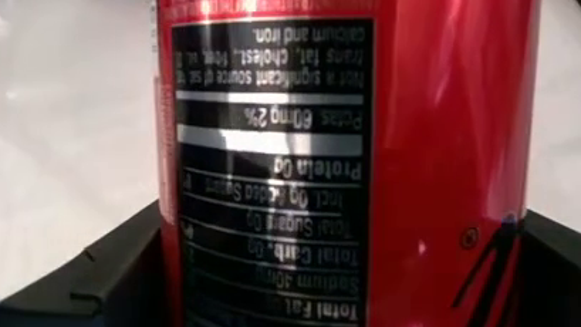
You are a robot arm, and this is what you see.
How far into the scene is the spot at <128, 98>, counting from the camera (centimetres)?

40.2 cm

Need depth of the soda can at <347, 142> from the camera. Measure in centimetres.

6.4 cm

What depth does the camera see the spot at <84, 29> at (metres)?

0.449 m

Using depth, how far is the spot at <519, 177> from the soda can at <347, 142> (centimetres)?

3.2 cm

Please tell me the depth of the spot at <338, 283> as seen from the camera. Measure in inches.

2.7 in

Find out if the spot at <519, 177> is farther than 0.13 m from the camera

no

